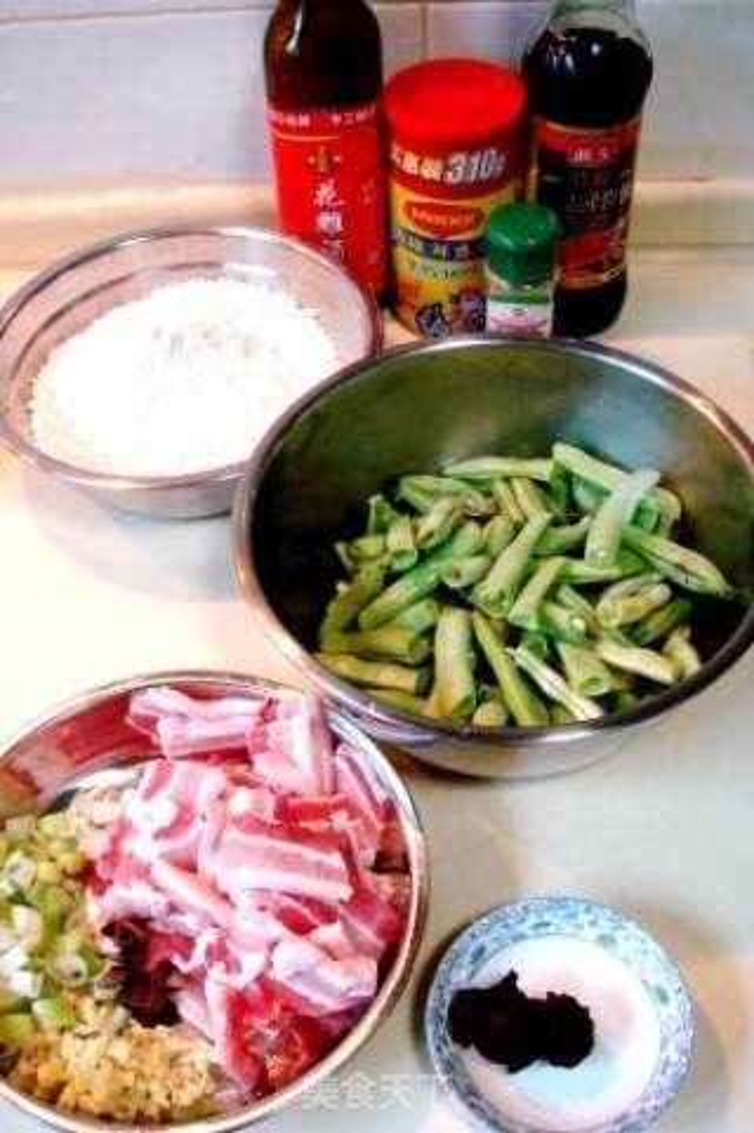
Q: What width must the gripper clear to close on the green jar lid at x=524, y=241?
A: 6.5 cm
B: 4.0 cm
A: B
Q: I'm about to grab the small spice jar at x=521, y=269. How wide is it?
A: 2.4 cm
B: 3.5 cm
A: B
Q: How long is the green bean at x=611, y=476, measured along its longest visible side?
A: 13.4 cm
B: 7.2 cm
A: B
Q: How wide does the green bean at x=611, y=476 measure?
A: 1.2 cm
Q: Determine whether the blue and white porcelain dish at x=611, y=999 is wider than 6 cm.
A: No
B: Yes
A: B
Q: For a 10 cm opening, is the red seasoning canister at x=448, y=184 narrow enough?
A: Yes
B: No
A: A
Q: How far does the green jar lid at x=524, y=241 lie from the point of view of this shot?
A: 100.5 cm
B: 49.4 cm
A: A
